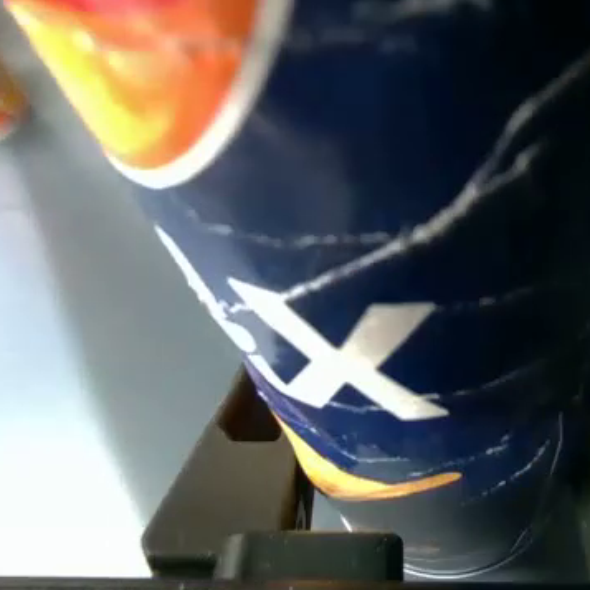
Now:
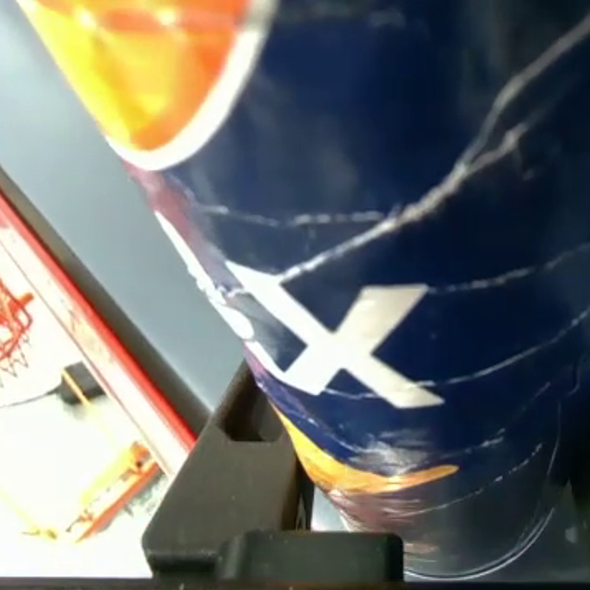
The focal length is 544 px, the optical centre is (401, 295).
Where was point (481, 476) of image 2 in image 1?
on the gripper
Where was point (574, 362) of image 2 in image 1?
on the gripper
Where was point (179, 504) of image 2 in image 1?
on the gripper
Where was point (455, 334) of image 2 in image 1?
on the gripper
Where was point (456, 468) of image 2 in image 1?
on the gripper
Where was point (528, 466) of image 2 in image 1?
on the gripper
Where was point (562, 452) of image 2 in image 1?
on the gripper
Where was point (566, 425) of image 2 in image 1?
on the gripper
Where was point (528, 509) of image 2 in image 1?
on the gripper
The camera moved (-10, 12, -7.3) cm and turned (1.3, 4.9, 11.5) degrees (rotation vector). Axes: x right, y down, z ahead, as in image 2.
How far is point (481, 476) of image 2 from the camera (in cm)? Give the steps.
In image 1: it moves with the camera, so can't triangulate
Estimated depth ≈ 7.6 cm
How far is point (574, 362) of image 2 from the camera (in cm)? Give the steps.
In image 1: it moves with the camera, so can't triangulate
Estimated depth ≈ 6.3 cm
